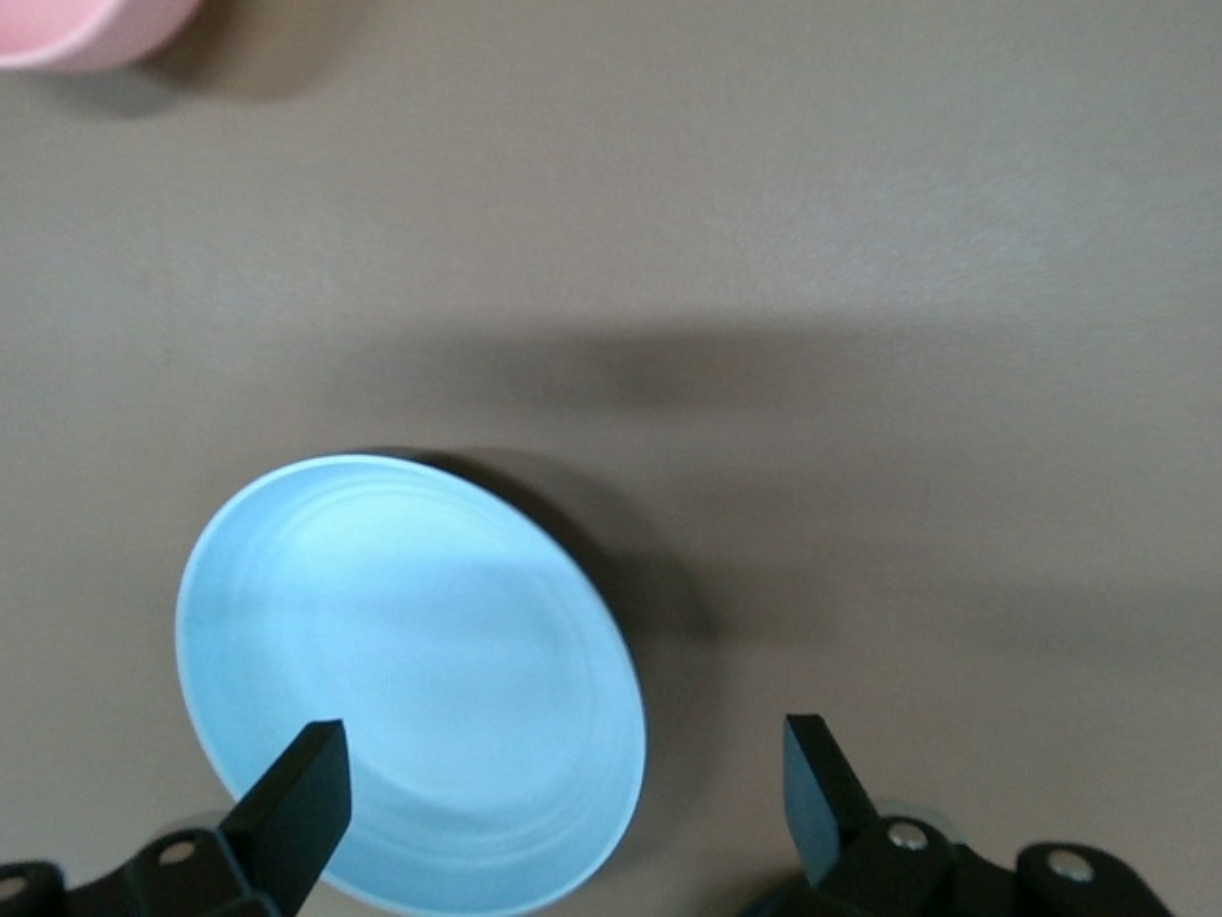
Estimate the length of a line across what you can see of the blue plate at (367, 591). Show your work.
True size ≈ 19.7 cm
Edge pixels: (220, 510), (605, 857)
Size in the image = √((605 - 220)² + (857 - 510)²) = 518 px
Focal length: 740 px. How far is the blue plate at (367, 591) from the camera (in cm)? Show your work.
Distance = focal length × true size / size in the image = 740 × 19.7 / 518 = 28.1 cm
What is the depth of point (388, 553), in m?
0.296
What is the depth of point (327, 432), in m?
0.301
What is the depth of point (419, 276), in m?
0.278
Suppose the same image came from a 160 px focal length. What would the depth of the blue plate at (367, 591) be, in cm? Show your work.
Distance = focal length × true size / size in the image = 160 × 19.7 / 518 = 6.1 cm
